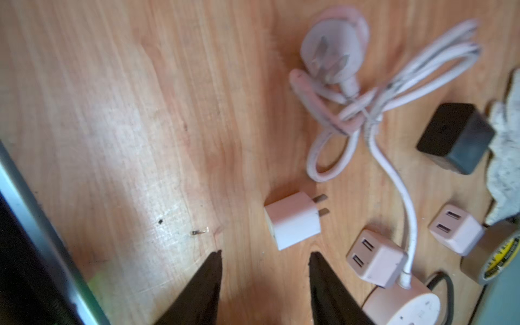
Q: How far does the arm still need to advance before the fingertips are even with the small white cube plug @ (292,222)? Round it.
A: approx. 0.03 meters
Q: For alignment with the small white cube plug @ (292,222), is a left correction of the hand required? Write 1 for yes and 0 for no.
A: 0
